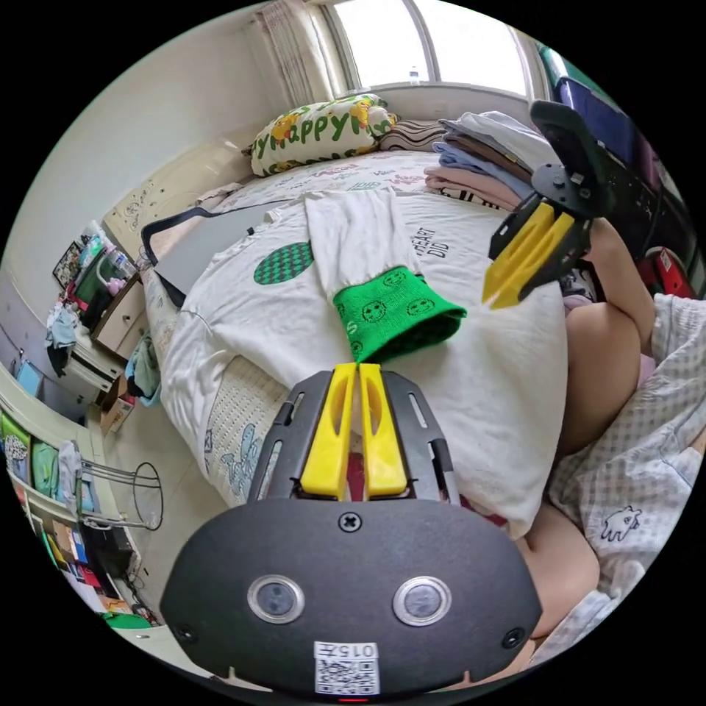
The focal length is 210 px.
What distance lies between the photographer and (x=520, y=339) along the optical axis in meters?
0.183

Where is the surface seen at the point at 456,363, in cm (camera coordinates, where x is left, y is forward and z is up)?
(-9.7, 18.5, -0.4)

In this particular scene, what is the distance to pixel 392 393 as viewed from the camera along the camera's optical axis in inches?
3.80

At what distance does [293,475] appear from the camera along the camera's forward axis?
6.2cm

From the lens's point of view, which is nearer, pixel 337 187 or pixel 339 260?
pixel 339 260

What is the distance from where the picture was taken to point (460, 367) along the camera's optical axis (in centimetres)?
18.2

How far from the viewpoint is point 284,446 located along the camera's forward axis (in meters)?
0.072

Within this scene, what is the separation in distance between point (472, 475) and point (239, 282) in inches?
17.28

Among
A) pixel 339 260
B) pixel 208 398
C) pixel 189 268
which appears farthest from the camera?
pixel 189 268

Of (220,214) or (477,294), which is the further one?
(220,214)

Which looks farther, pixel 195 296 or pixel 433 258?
pixel 195 296

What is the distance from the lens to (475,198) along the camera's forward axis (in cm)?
37.7

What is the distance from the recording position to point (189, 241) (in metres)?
0.740

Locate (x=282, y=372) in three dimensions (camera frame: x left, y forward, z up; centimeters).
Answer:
(7.6, 20.8, -1.4)

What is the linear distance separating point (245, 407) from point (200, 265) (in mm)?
530

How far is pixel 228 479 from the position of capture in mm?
188

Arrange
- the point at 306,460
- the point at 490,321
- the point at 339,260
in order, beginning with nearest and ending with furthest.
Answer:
1. the point at 306,460
2. the point at 490,321
3. the point at 339,260

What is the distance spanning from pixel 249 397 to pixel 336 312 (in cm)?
14.7

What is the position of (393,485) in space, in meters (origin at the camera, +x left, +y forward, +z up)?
(-0.013, 0.060, -0.041)

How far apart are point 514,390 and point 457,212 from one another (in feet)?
1.243

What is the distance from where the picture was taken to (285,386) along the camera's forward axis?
20.7 centimetres

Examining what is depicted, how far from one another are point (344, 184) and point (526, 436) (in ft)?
2.712

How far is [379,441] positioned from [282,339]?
0.198 meters
